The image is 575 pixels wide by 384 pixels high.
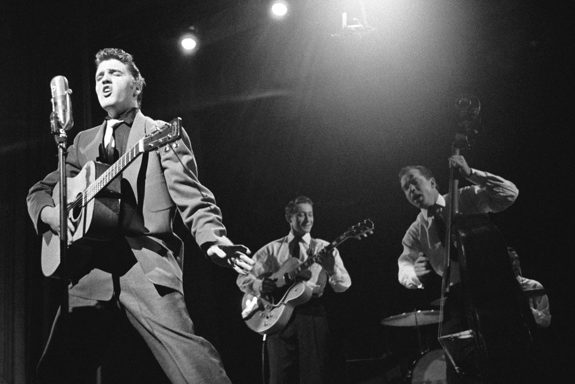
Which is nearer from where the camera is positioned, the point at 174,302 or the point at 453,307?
the point at 174,302

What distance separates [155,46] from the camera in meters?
5.88

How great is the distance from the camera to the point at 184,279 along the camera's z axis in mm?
5545

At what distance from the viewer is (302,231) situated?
6.10 m

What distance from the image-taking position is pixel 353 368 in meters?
5.87

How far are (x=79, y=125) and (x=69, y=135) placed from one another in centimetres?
18

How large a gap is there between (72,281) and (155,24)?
3695 millimetres

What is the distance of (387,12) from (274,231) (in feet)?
8.23

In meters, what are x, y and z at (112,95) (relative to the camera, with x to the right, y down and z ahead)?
(-0.88, -0.49, 2.98)

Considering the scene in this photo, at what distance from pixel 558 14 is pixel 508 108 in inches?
37.2

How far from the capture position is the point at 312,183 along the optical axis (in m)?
6.45

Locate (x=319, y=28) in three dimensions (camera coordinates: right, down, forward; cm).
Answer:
(33, -166, 612)

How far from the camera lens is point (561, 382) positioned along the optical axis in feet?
8.26

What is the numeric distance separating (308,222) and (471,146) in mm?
1735

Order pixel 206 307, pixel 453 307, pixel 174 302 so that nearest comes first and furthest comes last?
pixel 174 302, pixel 453 307, pixel 206 307

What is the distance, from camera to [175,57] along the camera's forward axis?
616 cm

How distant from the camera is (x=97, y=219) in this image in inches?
97.0

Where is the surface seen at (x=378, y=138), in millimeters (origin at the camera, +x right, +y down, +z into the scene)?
(954, -568, 6368)

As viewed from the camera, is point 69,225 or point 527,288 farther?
point 527,288

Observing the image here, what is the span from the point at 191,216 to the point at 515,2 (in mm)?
4484

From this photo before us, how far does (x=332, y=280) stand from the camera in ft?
18.8

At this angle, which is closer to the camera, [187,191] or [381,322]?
[187,191]

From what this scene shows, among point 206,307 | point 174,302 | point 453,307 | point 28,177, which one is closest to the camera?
point 174,302
